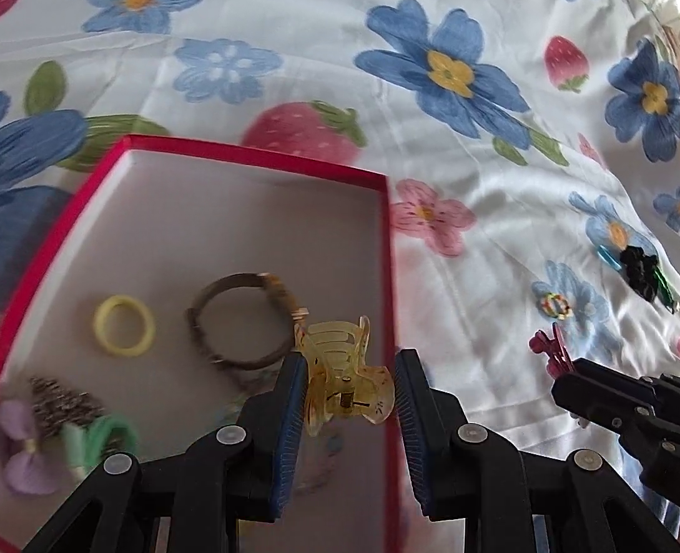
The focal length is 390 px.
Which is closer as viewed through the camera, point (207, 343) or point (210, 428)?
point (210, 428)

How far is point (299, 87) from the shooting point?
0.366m

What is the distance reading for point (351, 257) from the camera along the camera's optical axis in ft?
0.857

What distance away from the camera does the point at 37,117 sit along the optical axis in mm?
246

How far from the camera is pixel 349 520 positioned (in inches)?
6.25

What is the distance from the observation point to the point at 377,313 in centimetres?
23.3

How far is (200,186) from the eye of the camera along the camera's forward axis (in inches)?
10.58

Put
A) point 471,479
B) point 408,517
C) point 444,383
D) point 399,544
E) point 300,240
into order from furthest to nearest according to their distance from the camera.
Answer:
point 300,240 → point 444,383 → point 408,517 → point 399,544 → point 471,479

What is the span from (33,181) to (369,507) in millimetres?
307

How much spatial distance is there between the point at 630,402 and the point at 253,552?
0.188 meters

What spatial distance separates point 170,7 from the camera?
0.334 meters

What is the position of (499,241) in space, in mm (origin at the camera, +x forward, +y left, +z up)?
(319, -140, 30)

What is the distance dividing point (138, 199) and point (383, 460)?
23.4 centimetres

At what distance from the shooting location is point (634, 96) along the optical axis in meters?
0.564

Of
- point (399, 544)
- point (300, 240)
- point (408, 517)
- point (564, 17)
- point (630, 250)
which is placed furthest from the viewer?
point (564, 17)

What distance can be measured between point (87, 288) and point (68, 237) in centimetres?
3.9

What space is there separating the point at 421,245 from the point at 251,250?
12.8 centimetres

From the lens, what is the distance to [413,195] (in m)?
0.323

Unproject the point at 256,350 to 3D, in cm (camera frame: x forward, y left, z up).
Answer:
(20.7, 4.6, -4.1)

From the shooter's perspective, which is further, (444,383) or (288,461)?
(444,383)

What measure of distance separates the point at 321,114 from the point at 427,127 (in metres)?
0.118

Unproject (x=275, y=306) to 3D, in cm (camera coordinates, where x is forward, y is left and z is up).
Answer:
(22.5, 3.8, -1.8)

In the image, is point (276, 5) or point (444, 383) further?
point (276, 5)
